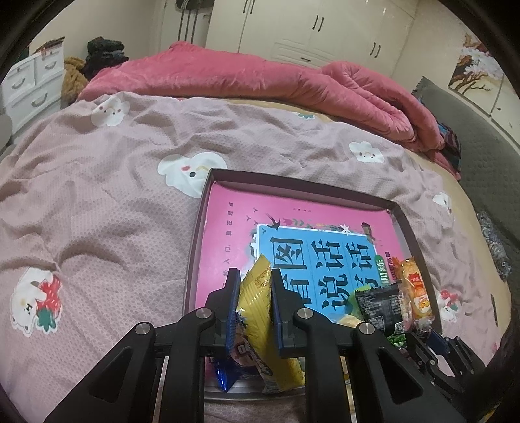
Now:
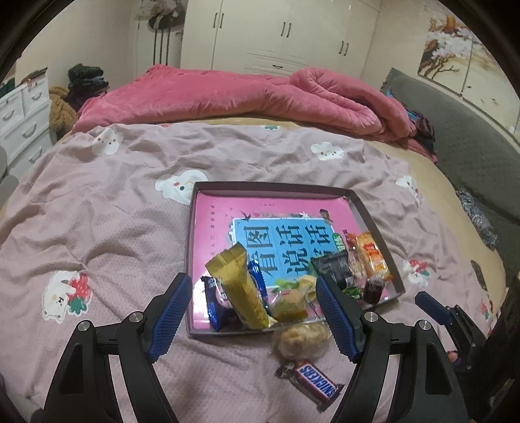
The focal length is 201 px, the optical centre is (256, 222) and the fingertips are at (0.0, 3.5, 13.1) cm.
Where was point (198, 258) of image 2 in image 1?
[205, 277]
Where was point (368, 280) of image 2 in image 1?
[414, 323]
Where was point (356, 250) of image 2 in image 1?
[403, 282]
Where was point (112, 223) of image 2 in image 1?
[97, 213]
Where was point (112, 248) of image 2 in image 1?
[91, 249]
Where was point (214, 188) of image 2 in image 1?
[234, 179]
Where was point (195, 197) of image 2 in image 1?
[208, 187]
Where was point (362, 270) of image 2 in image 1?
[408, 309]
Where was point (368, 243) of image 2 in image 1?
[414, 273]
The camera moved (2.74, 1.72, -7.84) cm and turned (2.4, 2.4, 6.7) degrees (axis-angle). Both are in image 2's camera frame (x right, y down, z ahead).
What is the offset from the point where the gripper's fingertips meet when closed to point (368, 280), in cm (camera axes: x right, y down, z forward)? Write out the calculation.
Same point in image 1: (414, 323)
Lens distortion: too large to triangulate
Estimated depth: about 22.0 cm
Right of the camera: about 14.3 cm
Down from the camera: about 7.4 cm
Offset = (right, down, depth) - fingertips = (14.3, 7.4, 22.0) - (0.0, 3.5, 13.1) = (14.3, 3.9, 8.9) cm
Would closing now pinch that exact spot? no
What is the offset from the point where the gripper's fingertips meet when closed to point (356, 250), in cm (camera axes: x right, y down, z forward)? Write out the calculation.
Same point in image 1: (403, 282)
Lens distortion: too large to triangulate
Estimated depth: about 27.2 cm
Right of the camera: about 14.9 cm
Down from the camera: about 4.1 cm
Offset = (right, down, depth) - fingertips = (14.9, 4.1, 27.2) - (0.0, 3.5, 13.1) = (14.9, 0.6, 14.1) cm
Would closing now pinch that exact spot? no
